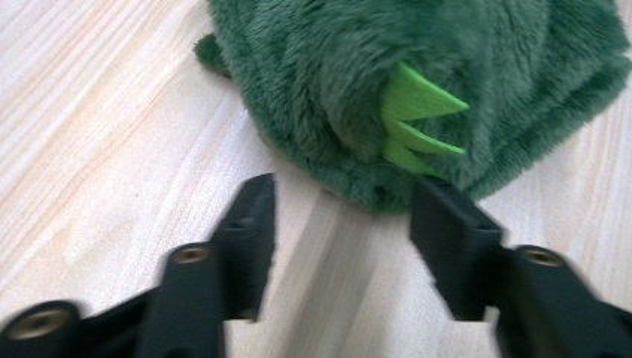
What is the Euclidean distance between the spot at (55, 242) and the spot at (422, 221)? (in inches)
5.5 in
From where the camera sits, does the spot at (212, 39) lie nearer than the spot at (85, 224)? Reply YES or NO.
NO
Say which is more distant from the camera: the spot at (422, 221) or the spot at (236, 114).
the spot at (236, 114)
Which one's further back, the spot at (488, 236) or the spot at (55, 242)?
the spot at (55, 242)
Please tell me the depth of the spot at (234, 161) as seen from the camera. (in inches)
5.6 in
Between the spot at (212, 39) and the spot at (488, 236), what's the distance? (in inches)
5.7 in
